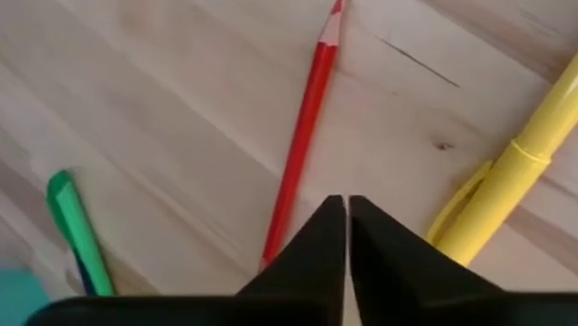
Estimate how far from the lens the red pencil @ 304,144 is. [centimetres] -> 15.3 cm.
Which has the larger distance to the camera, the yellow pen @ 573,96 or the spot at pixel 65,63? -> The spot at pixel 65,63.
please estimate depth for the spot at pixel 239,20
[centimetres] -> 15.2 cm.
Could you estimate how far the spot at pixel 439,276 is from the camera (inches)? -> 2.5 in.
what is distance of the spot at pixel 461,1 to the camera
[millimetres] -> 109 mm.
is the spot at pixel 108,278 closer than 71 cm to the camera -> Yes.
